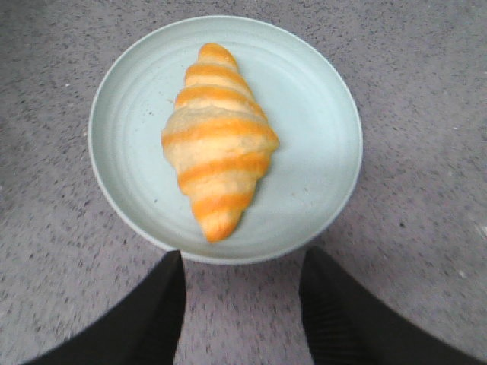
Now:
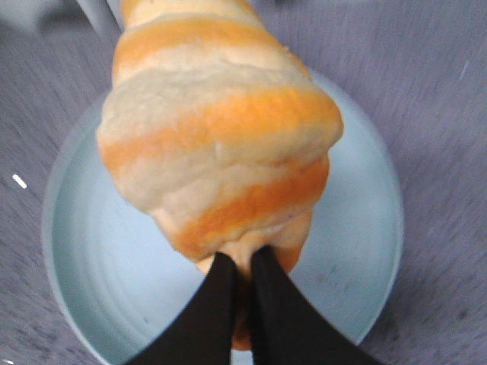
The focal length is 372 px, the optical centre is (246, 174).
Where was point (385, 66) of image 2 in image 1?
[368, 42]
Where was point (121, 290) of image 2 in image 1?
[144, 175]
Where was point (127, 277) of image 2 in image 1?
[149, 167]
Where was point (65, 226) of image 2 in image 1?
[105, 121]
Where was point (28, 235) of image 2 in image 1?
[70, 125]
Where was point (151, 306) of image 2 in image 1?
[166, 190]
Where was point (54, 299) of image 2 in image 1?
[89, 176]
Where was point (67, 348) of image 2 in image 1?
[98, 212]
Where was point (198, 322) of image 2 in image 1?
on the gripper
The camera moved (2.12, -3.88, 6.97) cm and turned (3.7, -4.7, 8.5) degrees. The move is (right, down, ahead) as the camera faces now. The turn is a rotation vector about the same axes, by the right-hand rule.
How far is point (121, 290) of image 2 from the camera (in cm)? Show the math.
Match in image 1: (144, 175)
Lens distortion: small
With the camera's turn undone = (144, 175) rotated by (-3.7, 4.7, -8.5) degrees = (179, 211)
Disparity in y = 211 - 290 = -79 px
Pixels from centre = 211 - 174 = 37 px
Depth = (focal length × move down - pixels from centre × move ahead) / disparity = (372 × (-3.88) - 37 × 6.97) / (-79) = (-1443.36 - 257.89) / (-79) = -1701.25 / (-79) = 21.5 cm
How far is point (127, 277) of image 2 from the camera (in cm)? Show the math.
Match in image 1: (149, 167)
Lens distortion: small
With the camera's turn undone = (149, 167) rotated by (-3.7, 4.7, -8.5) degrees = (183, 203)
Disparity in y = 203 - 277 = -74 px
Pixels from centre = 203 - 174 = 29 px
Depth = (focal length × move down - pixels from centre × move ahead) / disparity = (372 × (-3.88) - 29 × 6.97) / (-74) = (-1443.36 - 202.13) / (-74) = -1645.49 / (-74) = 22.2 cm
